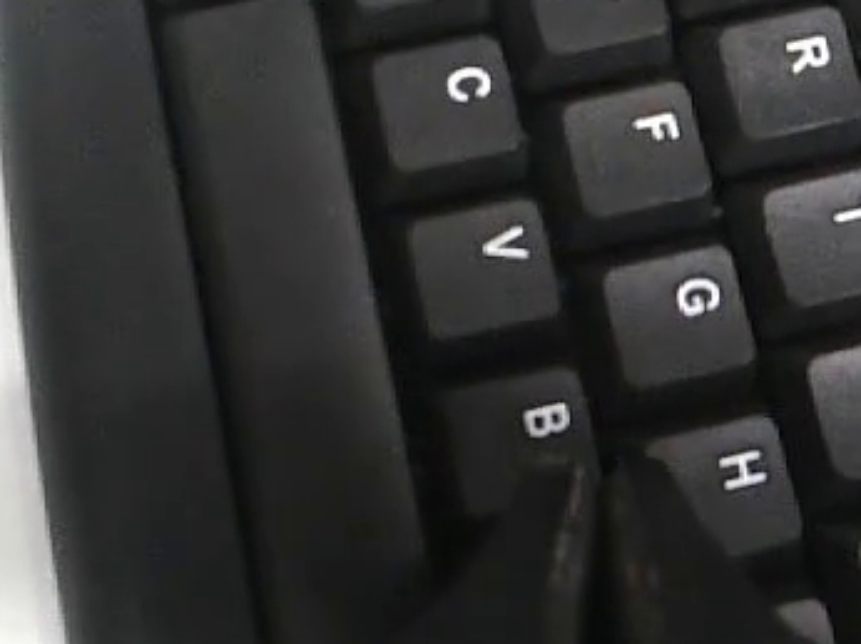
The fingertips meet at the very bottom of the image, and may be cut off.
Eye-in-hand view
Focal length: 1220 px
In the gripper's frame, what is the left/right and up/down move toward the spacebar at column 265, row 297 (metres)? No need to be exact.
Left by 0.03 m / up by 0.03 m.
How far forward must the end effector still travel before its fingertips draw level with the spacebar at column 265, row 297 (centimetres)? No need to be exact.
2 cm.
